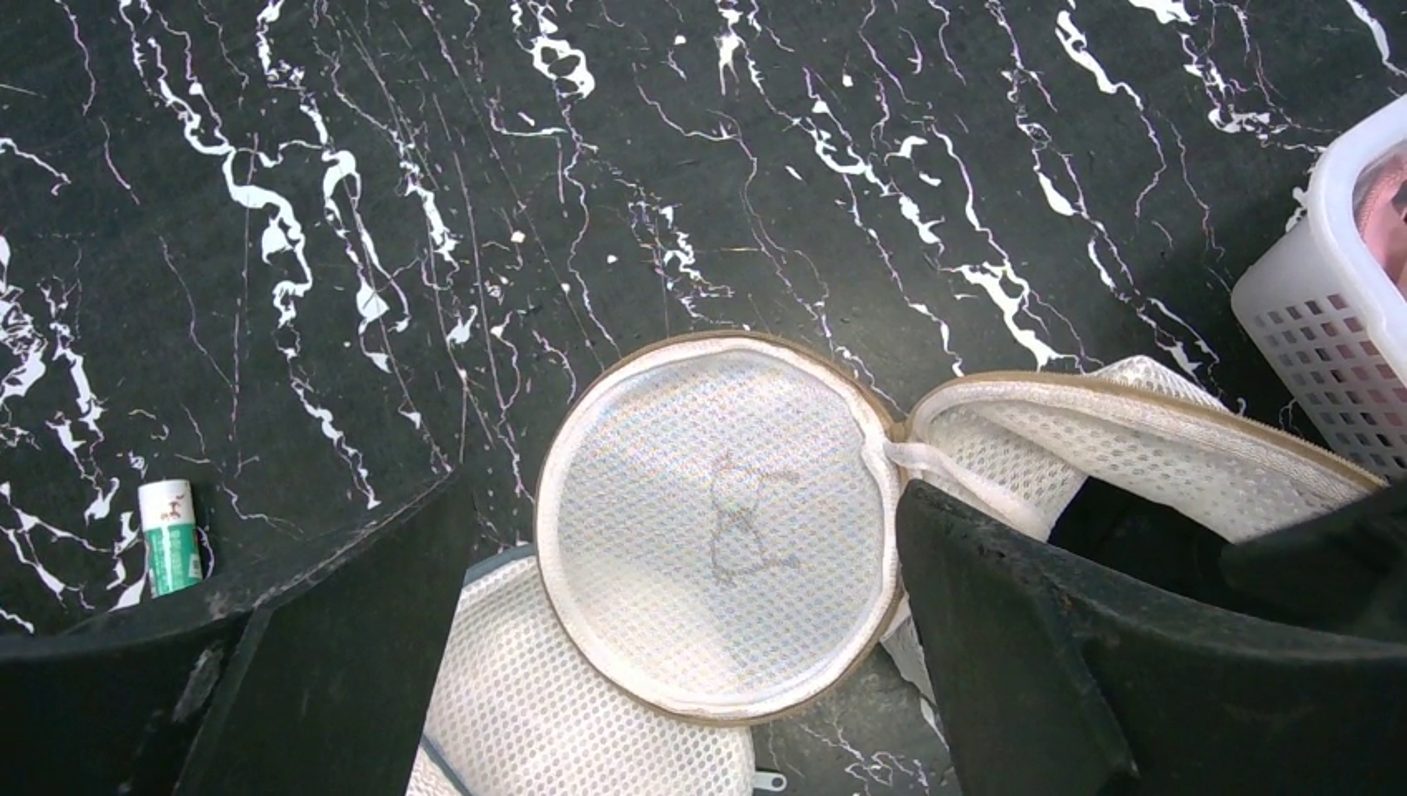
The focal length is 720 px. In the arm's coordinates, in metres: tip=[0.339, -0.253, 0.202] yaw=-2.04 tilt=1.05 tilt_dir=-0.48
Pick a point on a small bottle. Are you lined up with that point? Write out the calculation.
Small bottle: pixel (163, 498)
Where the gripper would land, going straight down: (682, 514)
Gap right in the image ≈ -0.236 m
Gap up in the image ≈ 0.006 m
Image right, in the arm's axes = (cos(yaw), sin(yaw)) = (cos(-2.04), sin(-2.04)) = (-0.452, -0.892)
Image up, in the arm's axes = (-sin(yaw), cos(yaw)) = (0.892, -0.452)
Move = gap right * image right + gap up * image up = -0.236 * (-0.452, -0.892) + 0.006 * (0.892, -0.452) = (0.112, 0.208) m
Target = tip + move = (0.339, -0.253) + (0.112, 0.208) = (0.451, -0.045) m
Distance to move = sqrt(0.112^2 + 0.208^2) = 0.236 m
Lined up (within 0.02 m)? 0.236 >= 0.02, so no
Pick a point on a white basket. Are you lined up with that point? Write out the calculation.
White basket: pixel (1316, 299)
Where the gripper would land, going straight down: (682, 514)
Gap right in the image ≈ 0.250 m
Gap up in the image ≈ 0.083 m
Image right, in the arm's axes = (cos(yaw), sin(yaw)) = (cos(-2.04), sin(-2.04)) = (-0.452, -0.892)
Image up, in the arm's axes = (-sin(yaw), cos(yaw)) = (0.892, -0.452)
Move = gap right * image right + gap up * image up = 0.250 * (-0.452, -0.892) + 0.083 * (0.892, -0.452) = (-0.039, -0.261) m
Target = tip + move = (0.339, -0.253) + (-0.039, -0.261) = (0.300, -0.514) m
Distance to move = sqrt((-0.039)^2 + (-0.261)^2) = 0.264 m
Lined up (within 0.02 m)? 0.264 >= 0.02, so no
